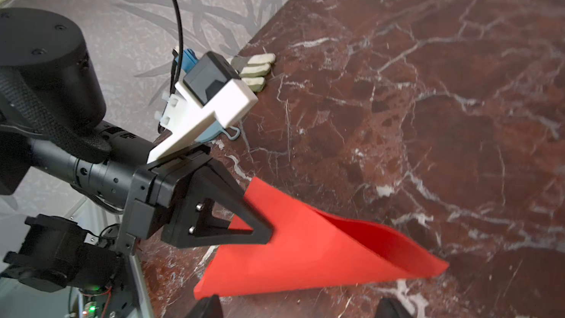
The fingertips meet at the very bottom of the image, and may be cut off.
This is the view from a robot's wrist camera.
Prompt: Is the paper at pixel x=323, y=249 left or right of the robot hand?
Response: right

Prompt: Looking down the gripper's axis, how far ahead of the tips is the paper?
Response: 0.095 m

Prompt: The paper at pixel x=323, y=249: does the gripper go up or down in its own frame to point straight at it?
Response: down

